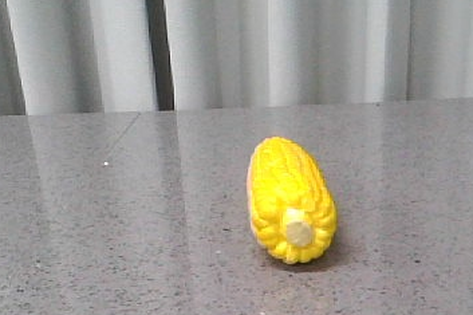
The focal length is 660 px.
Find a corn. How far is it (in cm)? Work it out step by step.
Pixel: (291, 200)
Opposite edges: (248, 205), (332, 194)
Apparent size = √((332 − 248)² + (205 − 194)²) = 85 px
Real size ≈ 4.8 cm
Depth = focal length × real size / apparent size = 660 × 4.8 / 85 = 37.3 cm
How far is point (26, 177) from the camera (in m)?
0.555
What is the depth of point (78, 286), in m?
0.367
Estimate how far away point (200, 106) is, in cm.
76.4
